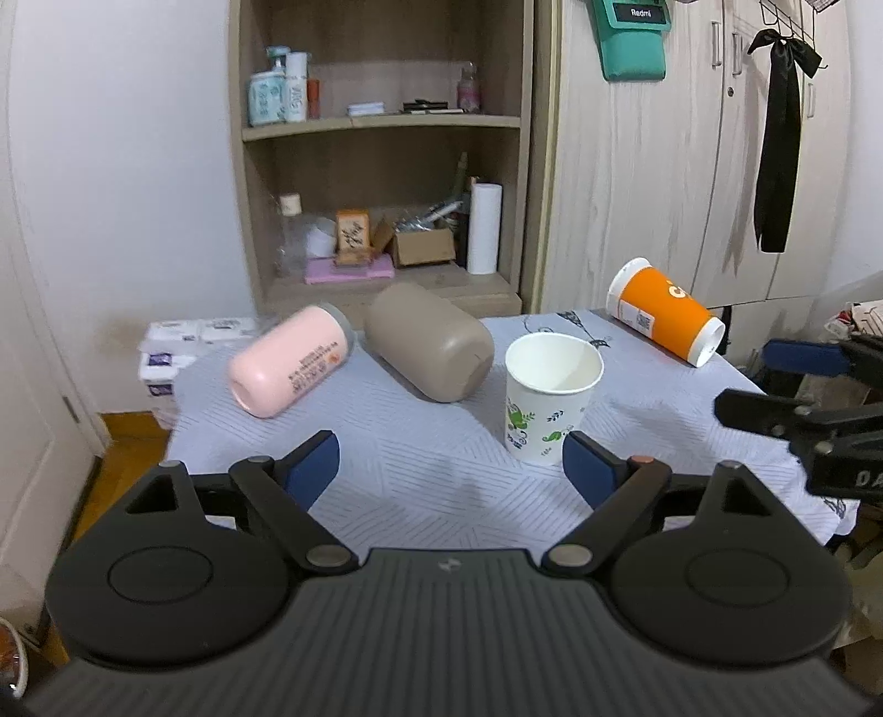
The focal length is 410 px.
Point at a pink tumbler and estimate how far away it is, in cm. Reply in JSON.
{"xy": [286, 362], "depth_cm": 31.1}
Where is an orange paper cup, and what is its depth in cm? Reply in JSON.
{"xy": [645, 299], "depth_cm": 42.6}
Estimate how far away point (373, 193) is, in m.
0.886
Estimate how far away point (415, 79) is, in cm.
76.9
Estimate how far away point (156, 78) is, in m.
0.659
